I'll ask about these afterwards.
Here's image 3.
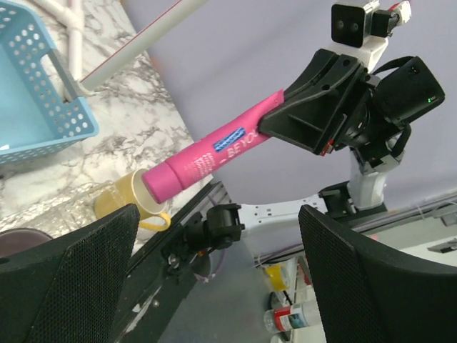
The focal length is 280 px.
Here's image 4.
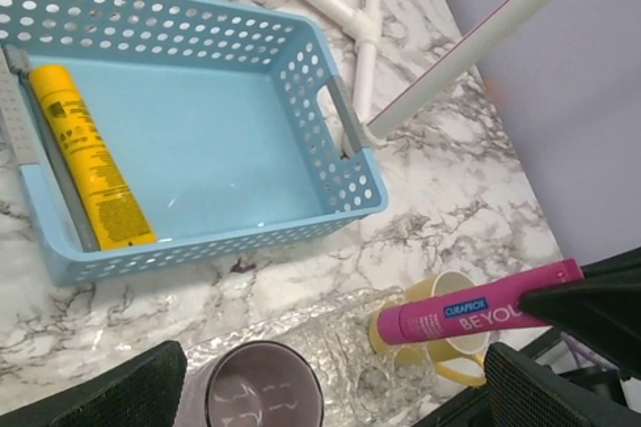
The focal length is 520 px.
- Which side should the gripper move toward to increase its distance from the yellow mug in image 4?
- left
